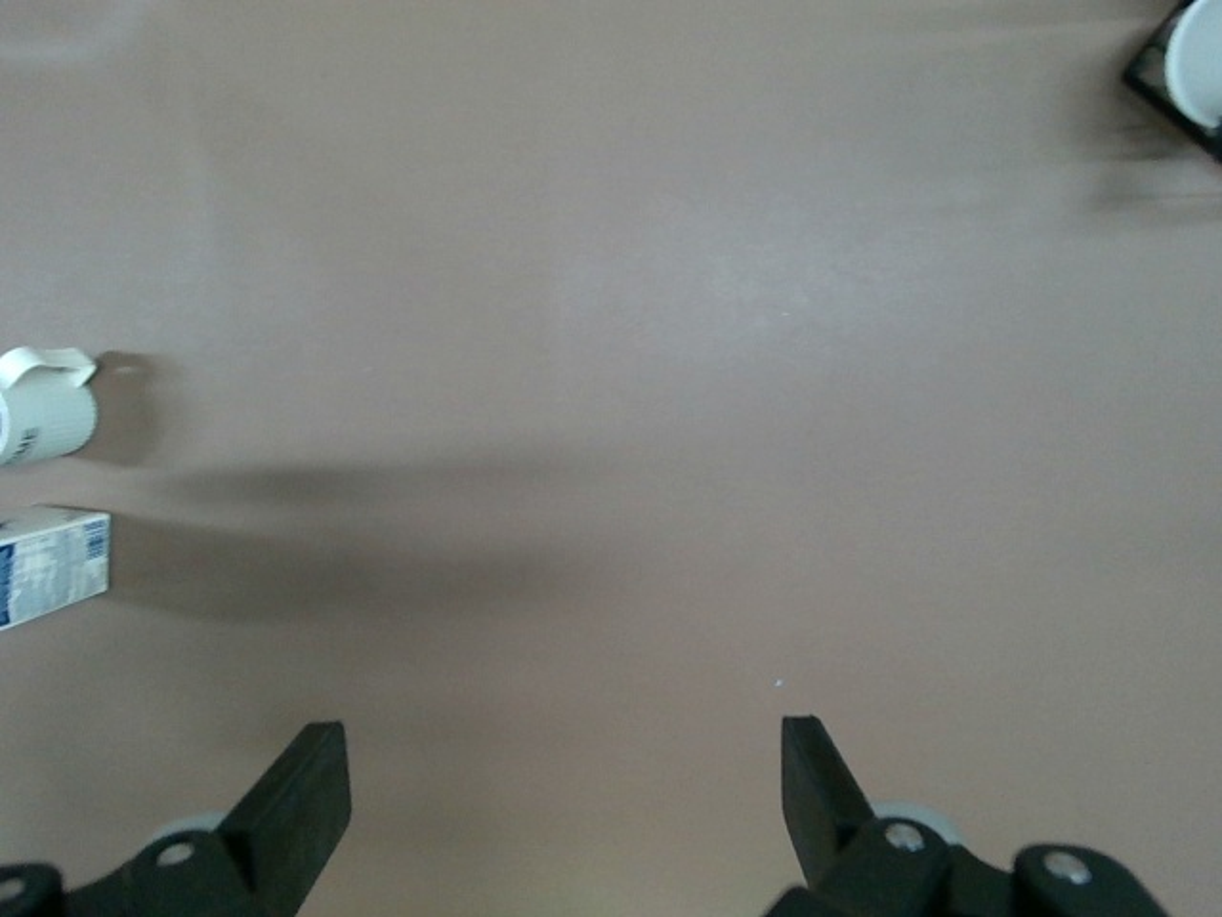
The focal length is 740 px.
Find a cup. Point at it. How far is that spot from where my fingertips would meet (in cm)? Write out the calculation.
Where the fingertips would meet: pixel (567, 730), depth ≈ 16.4 cm
Cup: pixel (42, 405), depth ≈ 55.7 cm
Forward = object depth - fingertip depth = 55.7 - 16.4 = 39.3 cm
Right of the fingertips ≈ -42.6 cm
Down from the fingertips ≈ -10.2 cm
Straight-line distance = √(forward² + right² + down²) = √(39.3² + (-42.6)² + (-10.2)²) = 58.8 cm
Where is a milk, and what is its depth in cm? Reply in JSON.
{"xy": [48, 566], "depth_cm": 57.5}
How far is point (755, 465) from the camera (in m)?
0.61
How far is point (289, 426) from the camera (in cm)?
62.0
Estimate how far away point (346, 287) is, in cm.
60.0
